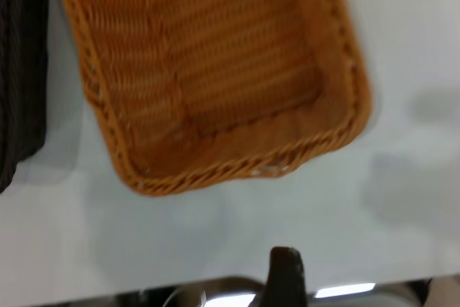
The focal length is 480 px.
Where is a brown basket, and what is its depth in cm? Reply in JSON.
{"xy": [221, 59], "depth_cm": 43.6}
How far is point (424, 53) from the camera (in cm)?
38.6
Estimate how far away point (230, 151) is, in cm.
37.6
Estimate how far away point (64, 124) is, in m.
0.496
